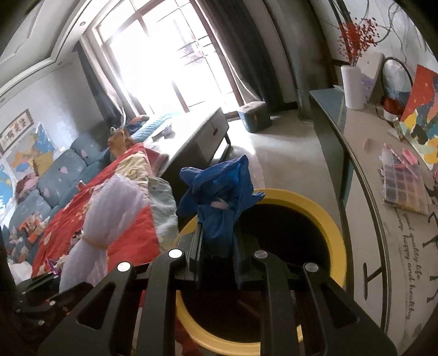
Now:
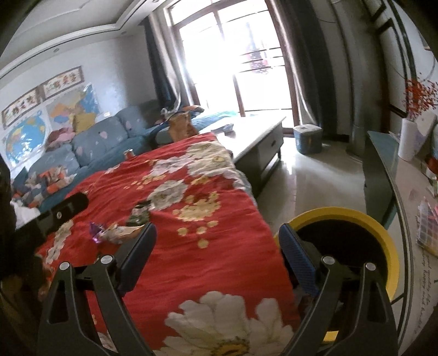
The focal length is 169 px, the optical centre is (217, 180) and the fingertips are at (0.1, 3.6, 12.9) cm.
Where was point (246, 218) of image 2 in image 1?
[135, 229]
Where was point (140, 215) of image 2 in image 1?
[75, 243]
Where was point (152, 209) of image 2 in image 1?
[83, 235]
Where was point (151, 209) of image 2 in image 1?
[82, 236]
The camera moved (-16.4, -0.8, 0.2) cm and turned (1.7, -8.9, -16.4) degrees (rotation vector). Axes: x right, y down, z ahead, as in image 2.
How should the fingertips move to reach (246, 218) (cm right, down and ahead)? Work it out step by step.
Match in image 1: (135, 229)
Lens distortion: too large to triangulate
Depth by eye ≈ 26.7 cm
Right of the camera ≈ 4.7 cm
Down from the camera ≈ 6.2 cm
Offset = (right, down, depth) - fingertips = (4.7, 6.2, 26.7) - (0.1, 3.6, 12.9) = (4.6, 2.6, 13.8) cm
Between the fingers? no
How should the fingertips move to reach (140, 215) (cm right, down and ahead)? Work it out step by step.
Match in image 1: (75, 243)
Lens distortion: too large to triangulate
Depth by eye ≈ 32.1 cm
Right of the camera ≈ -16.1 cm
Down from the camera ≈ 7.3 cm
Offset = (right, down, depth) - fingertips = (-16.1, 7.3, 32.1) - (0.1, 3.6, 12.9) = (-16.2, 3.7, 19.2) cm
Between the fingers? no
